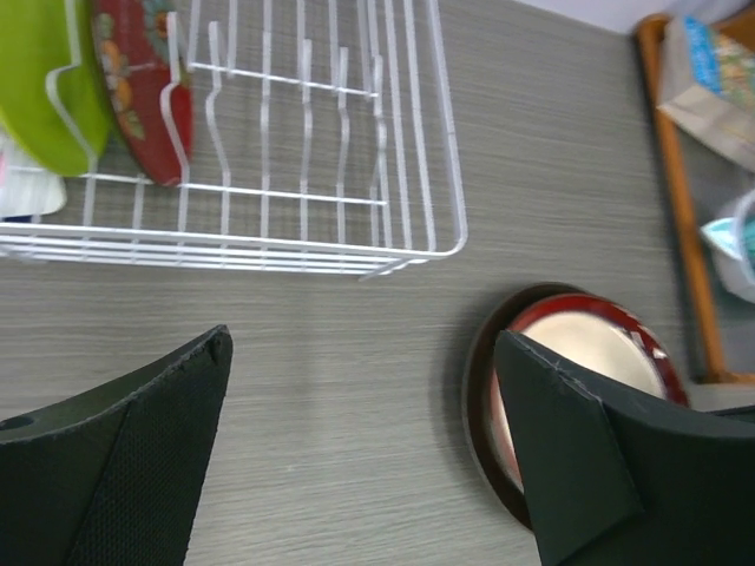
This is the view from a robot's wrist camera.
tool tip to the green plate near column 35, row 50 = 11.2 in.
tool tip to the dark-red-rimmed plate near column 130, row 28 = 10.9 in.
